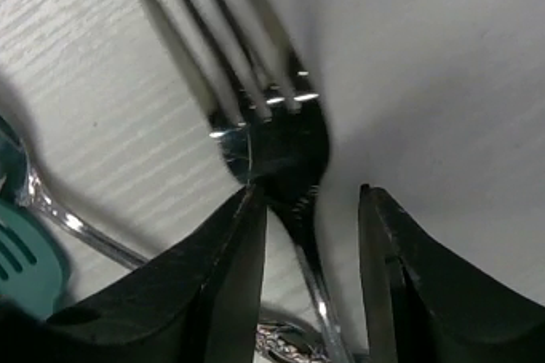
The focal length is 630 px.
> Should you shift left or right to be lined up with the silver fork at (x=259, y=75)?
left
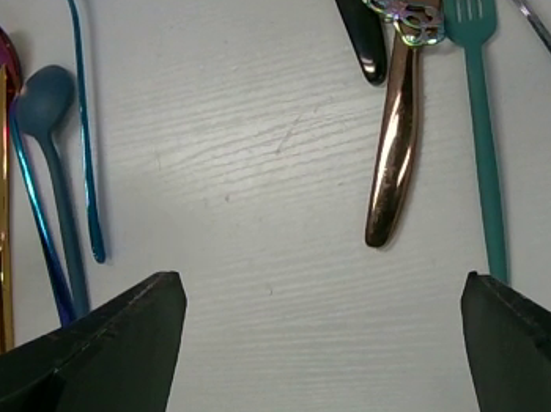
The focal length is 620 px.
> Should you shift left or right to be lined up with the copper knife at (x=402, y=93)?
right
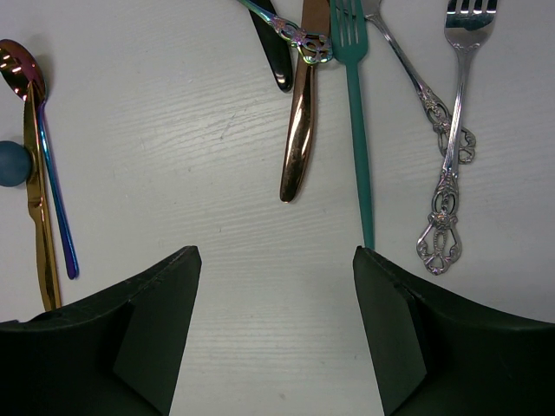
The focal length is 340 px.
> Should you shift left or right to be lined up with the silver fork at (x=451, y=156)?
right
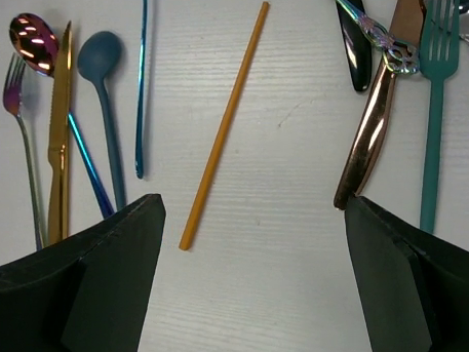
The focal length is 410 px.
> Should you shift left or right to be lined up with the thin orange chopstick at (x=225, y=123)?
left
